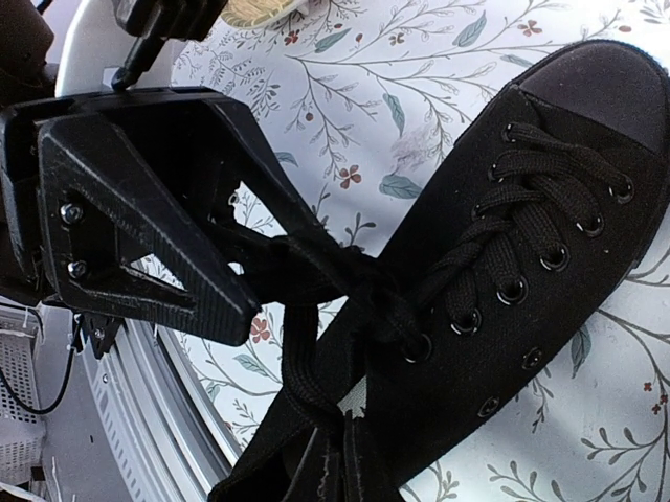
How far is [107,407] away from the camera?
0.290 meters

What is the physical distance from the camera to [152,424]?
0.244 m

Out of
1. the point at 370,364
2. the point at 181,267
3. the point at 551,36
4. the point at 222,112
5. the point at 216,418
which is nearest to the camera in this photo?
the point at 181,267

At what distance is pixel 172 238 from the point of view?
0.261 ft

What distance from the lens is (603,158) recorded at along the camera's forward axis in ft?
0.283

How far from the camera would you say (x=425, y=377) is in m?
0.095

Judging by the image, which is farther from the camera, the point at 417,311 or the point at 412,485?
the point at 412,485

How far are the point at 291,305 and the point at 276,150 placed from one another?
0.530 ft

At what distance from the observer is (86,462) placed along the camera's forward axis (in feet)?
1.004

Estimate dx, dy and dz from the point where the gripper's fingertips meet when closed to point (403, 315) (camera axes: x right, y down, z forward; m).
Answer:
(0.017, -0.034, 0.001)

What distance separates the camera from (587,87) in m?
0.098

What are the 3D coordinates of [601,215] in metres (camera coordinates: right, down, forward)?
(0.079, -0.010, 0.086)

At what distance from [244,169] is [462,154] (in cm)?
8.4

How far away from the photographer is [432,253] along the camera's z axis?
12.3 centimetres

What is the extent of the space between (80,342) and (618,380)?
51.9cm

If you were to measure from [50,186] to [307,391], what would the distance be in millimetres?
92

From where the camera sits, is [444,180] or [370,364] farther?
[444,180]

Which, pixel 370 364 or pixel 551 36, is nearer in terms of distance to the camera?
pixel 370 364

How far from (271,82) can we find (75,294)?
0.229 meters

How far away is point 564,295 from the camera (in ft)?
0.289

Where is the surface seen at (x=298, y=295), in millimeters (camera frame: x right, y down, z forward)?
(-11, 13, 102)

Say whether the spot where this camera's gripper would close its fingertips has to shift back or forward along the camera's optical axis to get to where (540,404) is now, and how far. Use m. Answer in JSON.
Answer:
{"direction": "forward", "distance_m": 0.025}

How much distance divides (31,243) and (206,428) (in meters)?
0.170

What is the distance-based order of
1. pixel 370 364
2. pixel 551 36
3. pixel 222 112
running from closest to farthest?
pixel 370 364, pixel 222 112, pixel 551 36

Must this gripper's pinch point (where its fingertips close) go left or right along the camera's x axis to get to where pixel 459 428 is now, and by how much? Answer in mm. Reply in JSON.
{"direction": "right", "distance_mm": 35}

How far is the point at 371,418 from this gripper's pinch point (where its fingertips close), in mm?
10

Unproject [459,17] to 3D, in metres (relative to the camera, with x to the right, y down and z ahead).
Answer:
(0.077, -0.147, 0.184)
